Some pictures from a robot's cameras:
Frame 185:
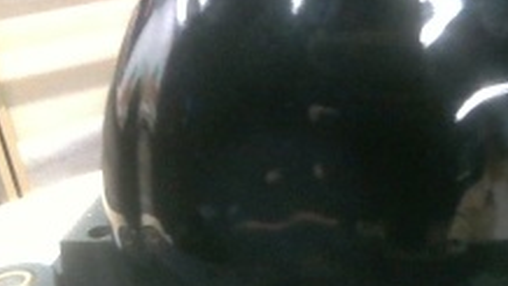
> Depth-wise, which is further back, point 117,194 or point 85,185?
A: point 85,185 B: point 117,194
A: point 85,185
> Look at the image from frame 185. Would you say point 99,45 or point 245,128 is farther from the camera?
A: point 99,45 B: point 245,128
A: point 99,45
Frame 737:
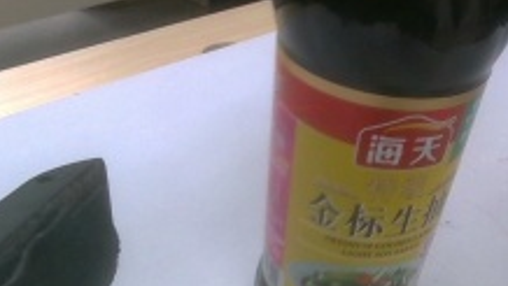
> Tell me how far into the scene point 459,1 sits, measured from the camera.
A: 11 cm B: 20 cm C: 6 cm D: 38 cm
A: 11 cm
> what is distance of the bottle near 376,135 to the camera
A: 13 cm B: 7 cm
A: 13 cm
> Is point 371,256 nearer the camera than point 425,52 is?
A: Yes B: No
B: No
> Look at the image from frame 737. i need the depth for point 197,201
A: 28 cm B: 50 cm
A: 28 cm
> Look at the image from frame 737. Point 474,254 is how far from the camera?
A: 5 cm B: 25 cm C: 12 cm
B: 25 cm
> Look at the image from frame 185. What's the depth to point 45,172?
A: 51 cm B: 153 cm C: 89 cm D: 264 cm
B: 153 cm
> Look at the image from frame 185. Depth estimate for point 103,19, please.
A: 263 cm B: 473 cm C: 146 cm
C: 146 cm
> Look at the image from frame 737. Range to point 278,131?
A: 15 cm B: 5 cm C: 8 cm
A: 15 cm
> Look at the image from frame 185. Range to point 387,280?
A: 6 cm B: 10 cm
A: 6 cm
